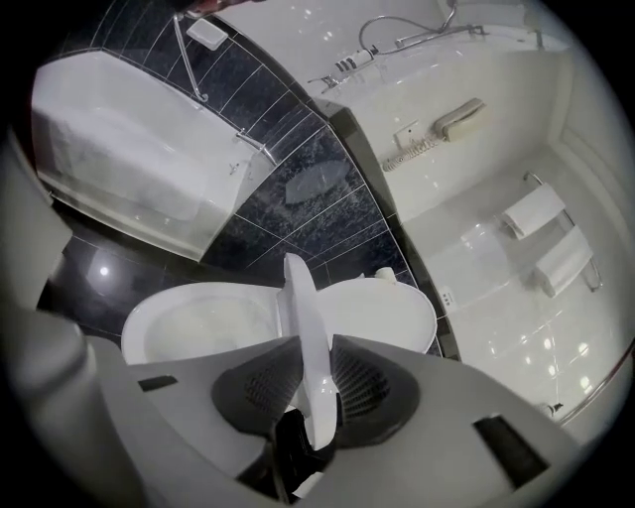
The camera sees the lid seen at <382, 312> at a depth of 42.9 cm.
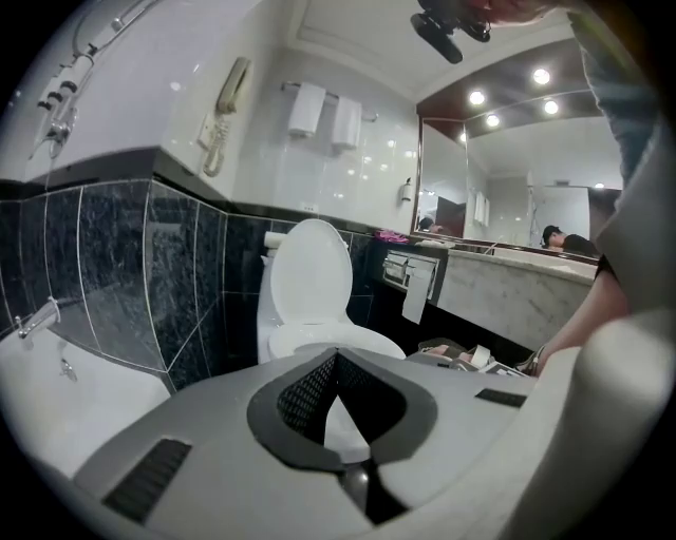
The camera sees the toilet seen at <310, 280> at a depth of 66.1 cm.
